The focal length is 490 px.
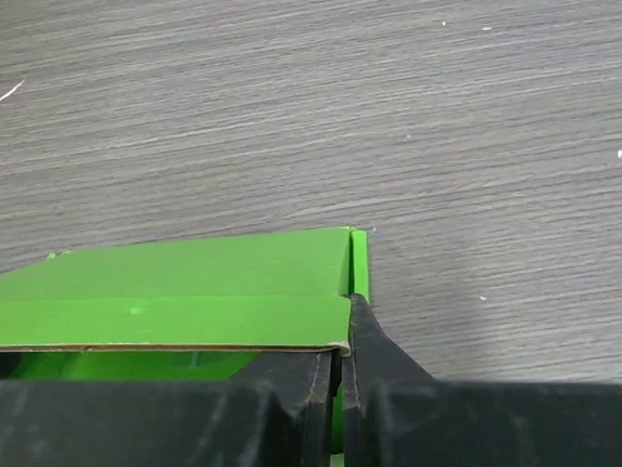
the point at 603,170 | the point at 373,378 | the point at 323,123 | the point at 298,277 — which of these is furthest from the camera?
the point at 323,123

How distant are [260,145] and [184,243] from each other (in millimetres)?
61

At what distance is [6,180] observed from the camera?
0.822 feet

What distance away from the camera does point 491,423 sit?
0.105 ft

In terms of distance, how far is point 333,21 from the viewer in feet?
0.849

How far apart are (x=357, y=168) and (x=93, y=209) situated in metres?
0.124

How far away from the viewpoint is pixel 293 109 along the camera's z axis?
0.240m

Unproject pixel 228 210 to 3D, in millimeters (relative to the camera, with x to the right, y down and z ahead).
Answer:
(-37, -10, 223)

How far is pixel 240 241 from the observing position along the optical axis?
20.1cm

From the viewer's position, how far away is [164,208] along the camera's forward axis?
0.754 feet

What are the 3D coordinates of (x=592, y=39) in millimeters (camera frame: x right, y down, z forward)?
(137, -95, 229)

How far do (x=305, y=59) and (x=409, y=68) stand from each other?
5.3cm

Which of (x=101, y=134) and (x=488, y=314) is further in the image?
(x=101, y=134)

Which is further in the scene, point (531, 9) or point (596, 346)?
point (531, 9)

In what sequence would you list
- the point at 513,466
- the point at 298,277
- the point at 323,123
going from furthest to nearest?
the point at 323,123 → the point at 298,277 → the point at 513,466

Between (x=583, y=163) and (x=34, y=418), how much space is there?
223mm

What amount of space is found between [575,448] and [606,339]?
0.174m

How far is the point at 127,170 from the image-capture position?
0.792 feet

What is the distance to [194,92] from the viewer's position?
0.834 feet

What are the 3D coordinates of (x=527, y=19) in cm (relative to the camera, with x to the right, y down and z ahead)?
(10.9, -10.8, 24.0)

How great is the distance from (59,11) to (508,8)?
25.0 cm

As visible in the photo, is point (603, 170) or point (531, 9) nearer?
point (603, 170)

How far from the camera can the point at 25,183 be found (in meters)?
0.248
